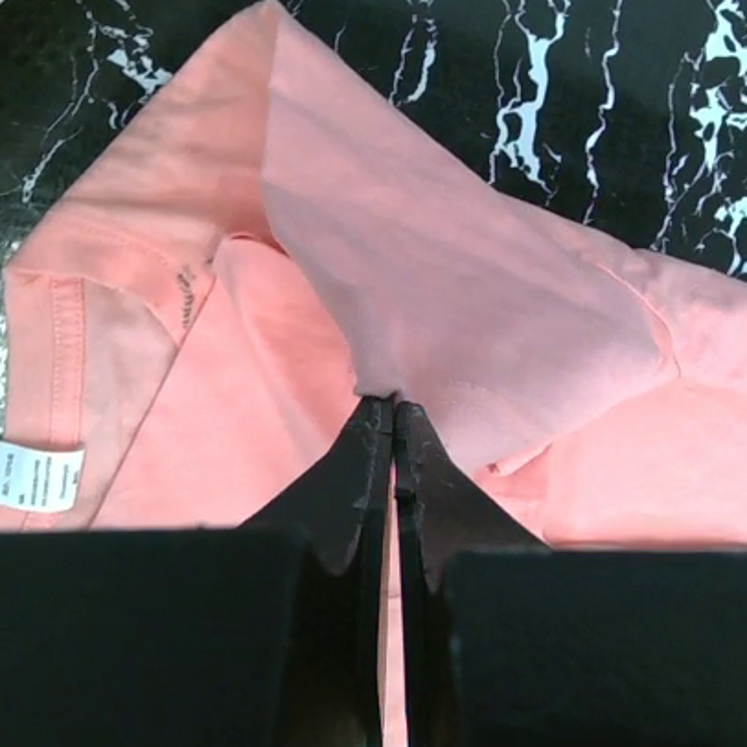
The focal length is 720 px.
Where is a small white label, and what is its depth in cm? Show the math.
Position in the image: (28, 479)
Endpoints: (31, 511), (38, 451)
Apparent span = √((38 − 31)² + (511 − 451)²) = 60 px
Actual span ≈ 2.4 cm
Distance from the camera = focal length × actual span / apparent span = 720 × 2.4 / 60 = 28.8 cm
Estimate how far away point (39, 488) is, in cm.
27.6
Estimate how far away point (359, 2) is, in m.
0.294
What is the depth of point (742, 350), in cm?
34.3
